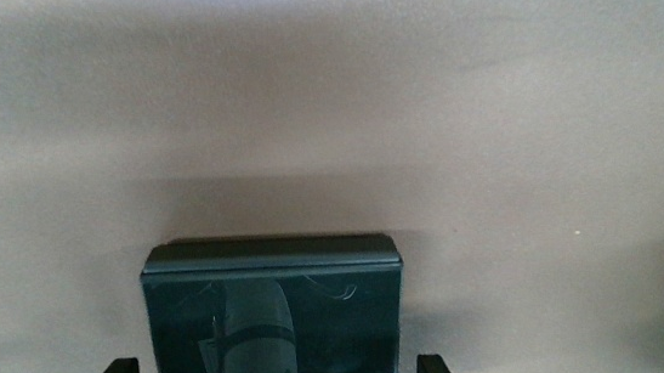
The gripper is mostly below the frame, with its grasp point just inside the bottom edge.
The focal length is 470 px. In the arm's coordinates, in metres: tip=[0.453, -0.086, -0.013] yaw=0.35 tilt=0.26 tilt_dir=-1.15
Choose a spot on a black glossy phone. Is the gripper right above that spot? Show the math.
Black glossy phone: at (272, 356)
Where the gripper would land: (278, 365)
Offset right in the image: about -0.001 m
Offset up in the image: about 0.022 m
Image right, in the arm's axes = (cos(yaw), sin(yaw)) = (cos(0.35), sin(0.35)) = (0.939, 0.343)
Image up, in the arm's axes = (-sin(yaw), cos(yaw)) = (-0.343, 0.939)
Move = offset right * image right + offset up * image up = -0.001 * (0.939, 0.343) + 0.022 * (-0.343, 0.939) = (-0.008, 0.020) m
New position = tip + move = (0.453, -0.086) + (-0.008, 0.020) = (0.445, -0.066) m
Length of the move = sqrt((-0.008)^2 + 0.020^2) = 0.022 m
Lined up (within 0.02 m)? 0.022 >= 0.02, so no
